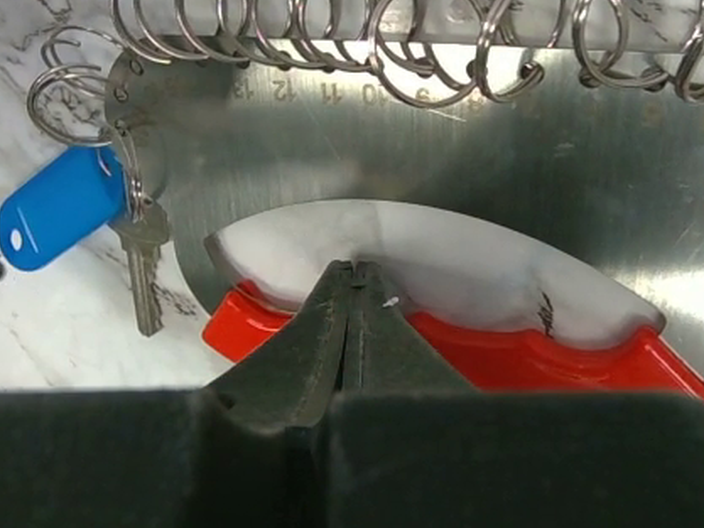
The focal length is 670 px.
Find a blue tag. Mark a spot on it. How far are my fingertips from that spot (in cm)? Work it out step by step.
Where the fingertips would meet: at (355, 275), depth: about 14.9 cm
Blue tag: at (76, 196), depth: about 17.0 cm
Ahead = object depth - fingertip depth = 17.0 - 14.9 = 2.1 cm
Right of the fingertips: about -7.3 cm
Down from the fingertips: about -1.7 cm
Total distance = sqrt(ahead^2 + right^2 + down^2) = sqrt(2.1^2 + (-7.3)^2 + (-1.7)^2) = 7.8 cm
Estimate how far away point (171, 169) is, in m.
0.159
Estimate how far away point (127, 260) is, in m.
0.184
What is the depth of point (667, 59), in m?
0.110
